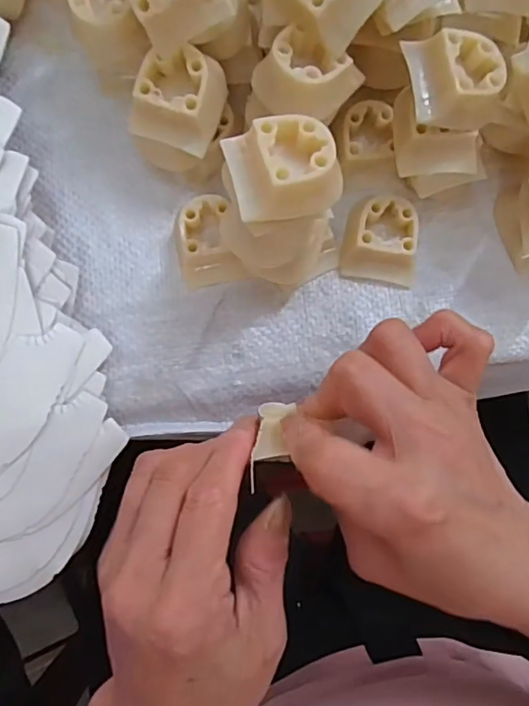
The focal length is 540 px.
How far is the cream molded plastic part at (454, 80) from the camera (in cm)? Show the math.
Edge pixels: (410, 78), (507, 78)
Real size ≈ 4.2 cm
Apparent size = 507 − 410 = 97 px
Depth = focal length × real size / apparent size = 540 × 4.2 / 97 = 23.4 cm
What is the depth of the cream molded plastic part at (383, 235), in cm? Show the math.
Edge pixels: (385, 194), (385, 284)
Real size ≈ 4.6 cm
Apparent size = 284 − 194 = 90 px
Depth = focal length × real size / apparent size = 540 × 4.6 / 90 = 27.6 cm
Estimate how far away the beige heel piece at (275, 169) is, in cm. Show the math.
Edge pixels: (225, 167), (340, 167)
Real size ≈ 4.5 cm
Apparent size = 340 − 225 = 115 px
Depth = focal length × real size / apparent size = 540 × 4.5 / 115 = 21.1 cm
